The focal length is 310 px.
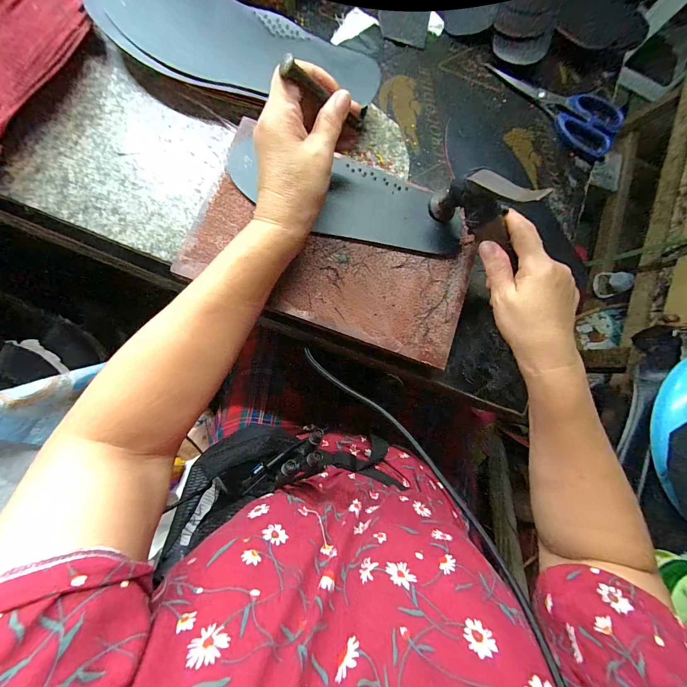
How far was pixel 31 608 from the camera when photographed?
5.21 inches

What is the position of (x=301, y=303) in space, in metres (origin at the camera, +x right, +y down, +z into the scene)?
(-0.041, -0.039, 0.301)

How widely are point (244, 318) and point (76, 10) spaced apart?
37.4cm

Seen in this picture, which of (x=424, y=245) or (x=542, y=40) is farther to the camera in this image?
(x=542, y=40)

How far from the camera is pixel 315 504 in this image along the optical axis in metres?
0.286

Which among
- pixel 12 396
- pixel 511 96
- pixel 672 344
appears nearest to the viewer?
pixel 12 396

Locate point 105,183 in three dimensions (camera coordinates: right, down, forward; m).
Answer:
(-0.244, -0.163, 0.317)

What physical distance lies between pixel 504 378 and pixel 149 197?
432mm

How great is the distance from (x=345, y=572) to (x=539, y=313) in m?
0.250

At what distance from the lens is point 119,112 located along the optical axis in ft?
1.074

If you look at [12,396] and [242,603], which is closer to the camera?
[242,603]

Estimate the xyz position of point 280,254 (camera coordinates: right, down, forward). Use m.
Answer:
(-0.051, -0.072, 0.251)

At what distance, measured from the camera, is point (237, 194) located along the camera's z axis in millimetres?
307

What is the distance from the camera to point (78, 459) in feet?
0.634

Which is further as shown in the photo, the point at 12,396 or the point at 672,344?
the point at 672,344

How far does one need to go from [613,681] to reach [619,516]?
0.127 metres

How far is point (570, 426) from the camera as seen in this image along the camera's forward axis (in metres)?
0.262

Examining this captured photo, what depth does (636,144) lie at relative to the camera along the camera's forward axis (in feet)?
3.578

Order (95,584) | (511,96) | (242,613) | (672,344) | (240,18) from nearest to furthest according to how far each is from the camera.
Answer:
(95,584), (242,613), (240,18), (511,96), (672,344)

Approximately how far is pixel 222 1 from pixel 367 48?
0.566ft

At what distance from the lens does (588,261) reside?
3.470 ft

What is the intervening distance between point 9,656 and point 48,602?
0.69 inches

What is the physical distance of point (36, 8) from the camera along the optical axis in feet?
0.969
